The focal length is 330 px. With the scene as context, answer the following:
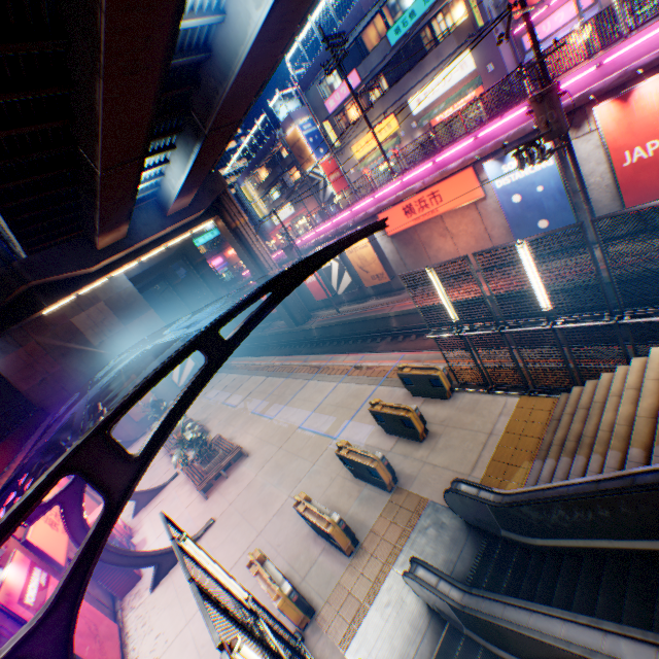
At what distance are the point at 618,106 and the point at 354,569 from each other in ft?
56.1

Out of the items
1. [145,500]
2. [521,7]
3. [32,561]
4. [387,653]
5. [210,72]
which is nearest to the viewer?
[387,653]

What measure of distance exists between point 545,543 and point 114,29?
14.5 metres

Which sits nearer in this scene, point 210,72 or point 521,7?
point 521,7

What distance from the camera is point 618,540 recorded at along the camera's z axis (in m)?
4.91

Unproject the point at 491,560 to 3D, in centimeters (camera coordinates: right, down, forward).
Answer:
(346, 494, 704)

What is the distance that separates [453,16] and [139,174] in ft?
75.3

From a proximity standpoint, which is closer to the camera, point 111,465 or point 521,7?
point 111,465

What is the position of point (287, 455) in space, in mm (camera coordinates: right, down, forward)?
(-1859, 5623, 14688)

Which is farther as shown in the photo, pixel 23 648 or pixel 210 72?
pixel 210 72

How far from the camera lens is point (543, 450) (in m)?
8.16

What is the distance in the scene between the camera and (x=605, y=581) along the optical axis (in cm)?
496

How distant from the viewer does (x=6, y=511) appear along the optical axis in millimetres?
9141

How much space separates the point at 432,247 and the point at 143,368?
29.0 meters

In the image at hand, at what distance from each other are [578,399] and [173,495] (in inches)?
733

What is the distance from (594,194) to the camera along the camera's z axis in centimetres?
1387

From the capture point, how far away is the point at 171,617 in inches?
418

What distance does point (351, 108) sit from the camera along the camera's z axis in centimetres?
3048

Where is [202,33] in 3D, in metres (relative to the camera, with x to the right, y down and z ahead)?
(-4.72, -10.99, 12.23)

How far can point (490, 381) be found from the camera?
11086 millimetres

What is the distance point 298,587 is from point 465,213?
1801 cm

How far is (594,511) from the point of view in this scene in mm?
4871

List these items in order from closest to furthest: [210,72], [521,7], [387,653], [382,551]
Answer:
[387,653] → [382,551] → [521,7] → [210,72]
